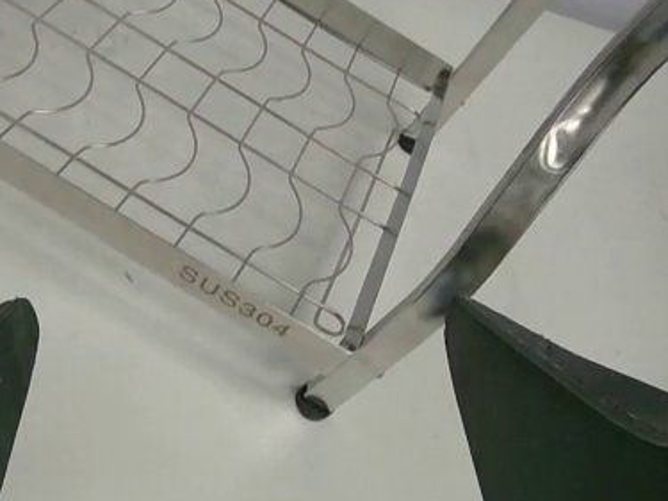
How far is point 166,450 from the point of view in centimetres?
36.1

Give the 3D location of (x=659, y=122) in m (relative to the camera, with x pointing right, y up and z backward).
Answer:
(0.345, 0.137, -0.786)

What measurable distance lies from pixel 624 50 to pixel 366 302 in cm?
17.6

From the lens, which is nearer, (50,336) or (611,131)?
(50,336)

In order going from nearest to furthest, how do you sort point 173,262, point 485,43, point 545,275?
point 173,262
point 485,43
point 545,275

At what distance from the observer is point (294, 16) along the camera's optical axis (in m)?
0.601

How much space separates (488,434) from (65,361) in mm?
287

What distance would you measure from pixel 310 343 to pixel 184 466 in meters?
0.092

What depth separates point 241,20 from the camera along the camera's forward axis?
22.38 inches

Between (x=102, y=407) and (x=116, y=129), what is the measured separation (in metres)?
0.189

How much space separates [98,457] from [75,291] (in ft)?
0.308

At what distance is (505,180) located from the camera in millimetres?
301

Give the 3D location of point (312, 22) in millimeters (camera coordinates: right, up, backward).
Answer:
(-18, 183, -558)

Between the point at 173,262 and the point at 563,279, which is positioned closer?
the point at 173,262

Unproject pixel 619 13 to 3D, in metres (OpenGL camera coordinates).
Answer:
(0.345, 0.289, -0.888)

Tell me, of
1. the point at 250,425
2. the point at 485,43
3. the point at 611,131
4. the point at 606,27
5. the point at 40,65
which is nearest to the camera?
the point at 250,425

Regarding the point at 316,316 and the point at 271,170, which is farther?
the point at 271,170

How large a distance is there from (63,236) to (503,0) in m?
0.602

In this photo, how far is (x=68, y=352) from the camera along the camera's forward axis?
36.2 cm

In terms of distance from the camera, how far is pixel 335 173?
0.522 meters

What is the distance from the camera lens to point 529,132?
0.666m

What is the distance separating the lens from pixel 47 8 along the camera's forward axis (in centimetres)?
47.7

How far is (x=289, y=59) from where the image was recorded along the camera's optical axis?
1.867 feet
